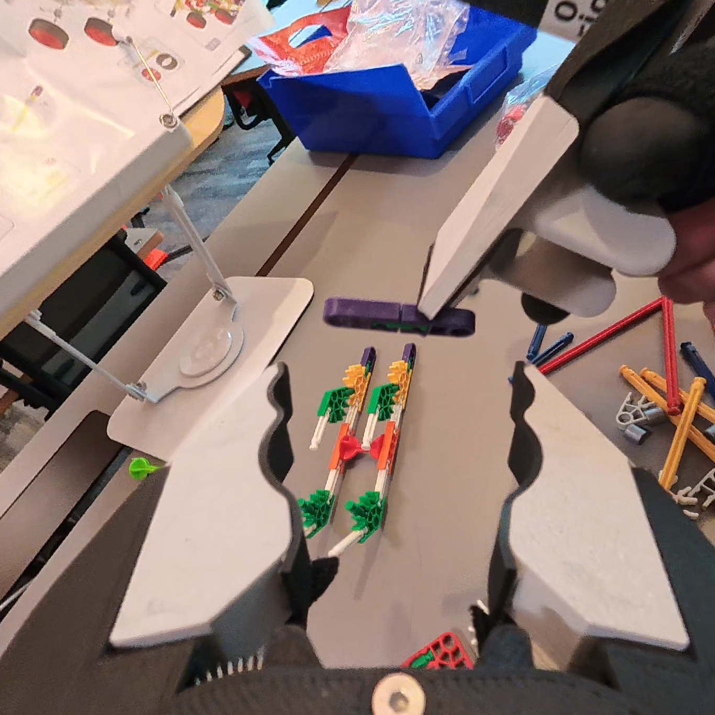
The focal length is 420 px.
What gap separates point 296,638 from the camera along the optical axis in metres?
0.055

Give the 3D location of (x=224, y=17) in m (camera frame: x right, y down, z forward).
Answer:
(-0.104, -0.277, 0.407)

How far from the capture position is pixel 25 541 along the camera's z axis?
0.411 metres

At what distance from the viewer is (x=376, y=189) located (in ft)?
1.766

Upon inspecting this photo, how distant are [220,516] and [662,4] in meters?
0.160

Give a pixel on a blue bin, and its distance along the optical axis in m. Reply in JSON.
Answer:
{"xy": [389, 106], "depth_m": 0.507}

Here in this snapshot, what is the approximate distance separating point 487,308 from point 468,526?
0.588ft

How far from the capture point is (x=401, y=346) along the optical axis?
14.03 inches

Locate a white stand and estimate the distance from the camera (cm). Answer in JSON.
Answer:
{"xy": [69, 224], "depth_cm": 31.3}

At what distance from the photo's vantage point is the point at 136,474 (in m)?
0.385

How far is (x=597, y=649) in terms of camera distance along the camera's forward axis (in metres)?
0.051

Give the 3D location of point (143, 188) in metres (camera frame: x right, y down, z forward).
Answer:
(-0.153, -0.119, 0.350)

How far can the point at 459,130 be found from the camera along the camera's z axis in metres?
0.520

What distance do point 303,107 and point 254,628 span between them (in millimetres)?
665

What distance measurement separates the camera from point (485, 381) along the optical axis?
29.8 cm

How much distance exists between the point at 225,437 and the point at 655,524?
0.296 ft

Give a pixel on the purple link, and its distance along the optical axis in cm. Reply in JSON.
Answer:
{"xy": [362, 313], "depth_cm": 12.9}
